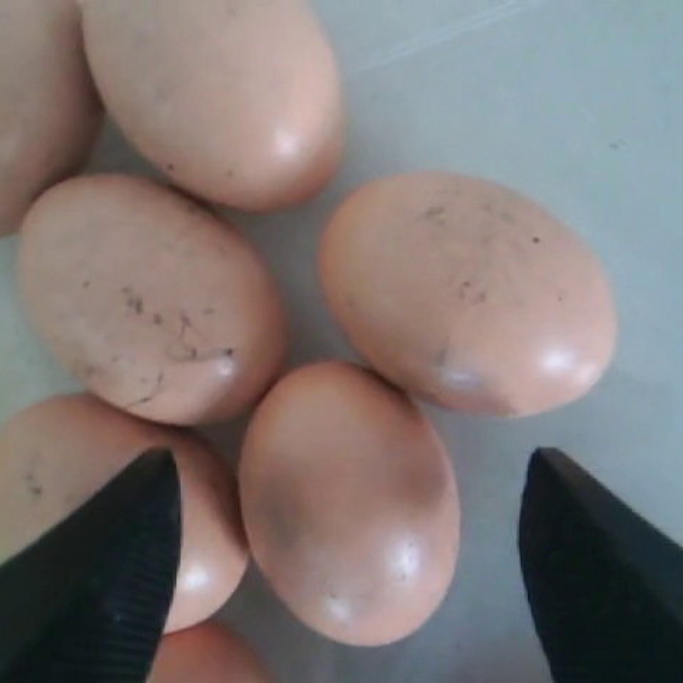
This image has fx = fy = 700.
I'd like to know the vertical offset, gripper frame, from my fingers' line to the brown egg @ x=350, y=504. 3 mm down
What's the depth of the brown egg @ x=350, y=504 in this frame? 124 mm
